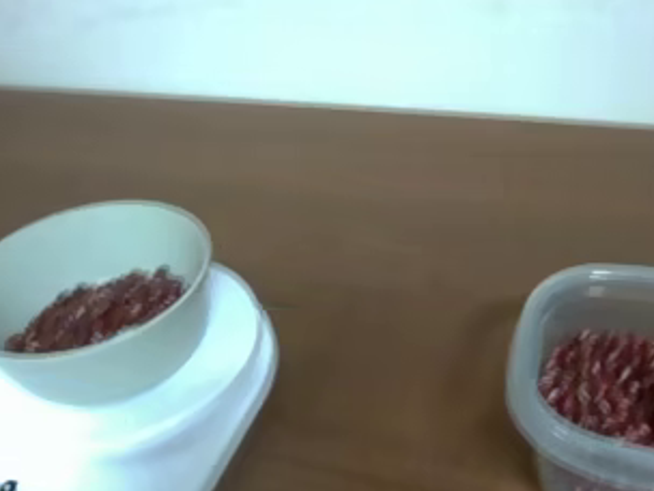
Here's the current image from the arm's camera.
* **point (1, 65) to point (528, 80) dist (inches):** 21.8
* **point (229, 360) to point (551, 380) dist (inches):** 6.2
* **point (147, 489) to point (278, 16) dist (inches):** 18.2
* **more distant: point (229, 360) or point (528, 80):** point (528, 80)
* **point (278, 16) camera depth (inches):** 25.6
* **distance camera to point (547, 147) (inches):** 22.7
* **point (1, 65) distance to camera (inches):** 31.1
